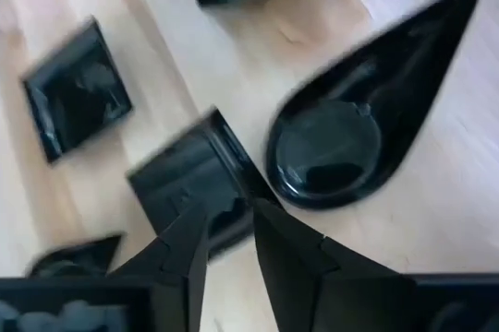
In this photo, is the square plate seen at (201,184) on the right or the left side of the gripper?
left

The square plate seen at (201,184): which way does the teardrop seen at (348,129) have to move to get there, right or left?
left

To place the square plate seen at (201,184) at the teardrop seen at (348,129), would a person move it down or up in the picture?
up

